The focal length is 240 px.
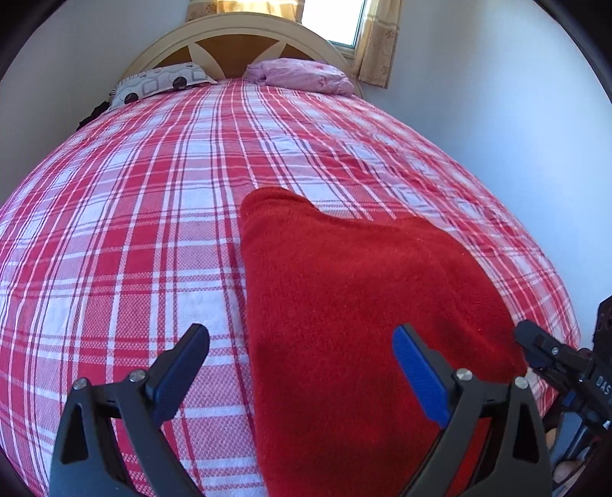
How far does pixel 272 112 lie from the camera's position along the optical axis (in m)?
0.584

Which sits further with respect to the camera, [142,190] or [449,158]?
[449,158]

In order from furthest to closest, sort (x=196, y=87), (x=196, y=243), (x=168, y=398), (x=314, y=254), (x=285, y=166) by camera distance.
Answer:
(x=196, y=87), (x=285, y=166), (x=196, y=243), (x=314, y=254), (x=168, y=398)

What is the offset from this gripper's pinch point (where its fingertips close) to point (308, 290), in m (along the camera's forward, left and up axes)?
(0.015, -0.006, 0.016)

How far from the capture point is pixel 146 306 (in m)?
0.167

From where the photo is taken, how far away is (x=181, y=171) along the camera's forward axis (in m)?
0.308

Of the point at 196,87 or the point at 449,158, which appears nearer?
the point at 449,158

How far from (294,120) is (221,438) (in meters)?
0.654

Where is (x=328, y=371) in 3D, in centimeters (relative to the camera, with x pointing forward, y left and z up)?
(11.6, -1.6, -6.1)

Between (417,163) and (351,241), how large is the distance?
1.501 ft

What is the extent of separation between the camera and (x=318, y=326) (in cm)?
13.1

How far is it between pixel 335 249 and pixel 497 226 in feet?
1.481

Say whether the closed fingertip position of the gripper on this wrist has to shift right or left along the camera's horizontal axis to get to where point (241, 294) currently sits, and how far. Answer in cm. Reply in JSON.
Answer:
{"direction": "left", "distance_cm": 4.9}

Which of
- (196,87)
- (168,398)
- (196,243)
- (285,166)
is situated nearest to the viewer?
(168,398)

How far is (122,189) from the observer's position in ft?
0.866

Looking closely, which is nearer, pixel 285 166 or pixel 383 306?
pixel 383 306

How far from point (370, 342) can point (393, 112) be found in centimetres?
211.0

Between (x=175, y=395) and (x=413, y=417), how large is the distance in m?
0.127

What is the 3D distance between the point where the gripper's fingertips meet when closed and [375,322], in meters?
0.048

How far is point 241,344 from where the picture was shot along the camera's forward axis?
0.163 metres

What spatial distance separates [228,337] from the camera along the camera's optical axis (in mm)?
165

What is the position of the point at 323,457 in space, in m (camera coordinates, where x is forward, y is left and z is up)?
(0.089, -0.013, -0.103)

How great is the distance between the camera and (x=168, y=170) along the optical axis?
304 mm

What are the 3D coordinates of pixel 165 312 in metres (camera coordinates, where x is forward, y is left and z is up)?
(0.167, 0.110, -0.044)

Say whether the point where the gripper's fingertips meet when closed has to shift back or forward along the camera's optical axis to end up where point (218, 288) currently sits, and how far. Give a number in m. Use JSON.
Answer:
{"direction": "forward", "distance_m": 0.062}

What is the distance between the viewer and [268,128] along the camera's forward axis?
48.0 cm

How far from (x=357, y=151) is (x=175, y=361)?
0.483 m
